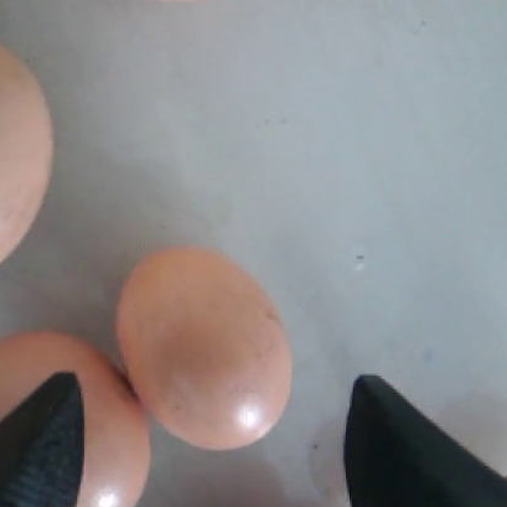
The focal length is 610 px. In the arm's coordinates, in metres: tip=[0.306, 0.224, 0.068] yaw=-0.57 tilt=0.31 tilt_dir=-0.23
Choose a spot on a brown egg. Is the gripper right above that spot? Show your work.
Brown egg: pixel (205, 347)
Going straight down, the gripper lands at: (195, 376)
Offset right in the picture ~ 0.003 m
Offset up in the picture ~ 0.005 m
Picture right, in the arm's axes = (cos(yaw), sin(yaw)) = (cos(-0.57), sin(-0.57)) = (0.842, -0.540)
Picture up, in the arm's axes = (-sin(yaw), cos(yaw)) = (0.540, 0.842)
Move = offset right * picture right + offset up * picture up = 0.003 * (0.842, -0.540) + 0.005 * (0.540, 0.842) = (0.005, 0.003) m
Target = tip + move = (0.306, 0.224) + (0.005, 0.003) = (0.311, 0.227) m
Distance to move = sqrt(0.005**2 + 0.003**2) = 0.006 m
Lined up (within 0.02 m)? 0.006 < 0.02, so yes
